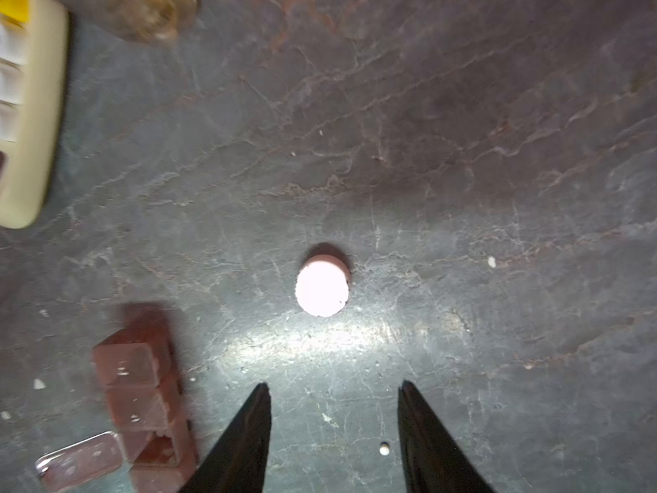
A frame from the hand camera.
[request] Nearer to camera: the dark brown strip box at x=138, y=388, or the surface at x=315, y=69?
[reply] the surface at x=315, y=69
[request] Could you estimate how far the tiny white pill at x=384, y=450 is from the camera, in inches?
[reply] approx. 7.5 inches
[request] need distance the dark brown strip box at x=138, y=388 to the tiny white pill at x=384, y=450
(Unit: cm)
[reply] approx. 16.1 centimeters
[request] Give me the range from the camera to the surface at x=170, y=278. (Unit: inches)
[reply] approx. 7.1 inches
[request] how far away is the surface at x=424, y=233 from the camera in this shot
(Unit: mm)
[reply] approx. 155 millimeters
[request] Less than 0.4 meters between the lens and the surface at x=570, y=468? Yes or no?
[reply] yes
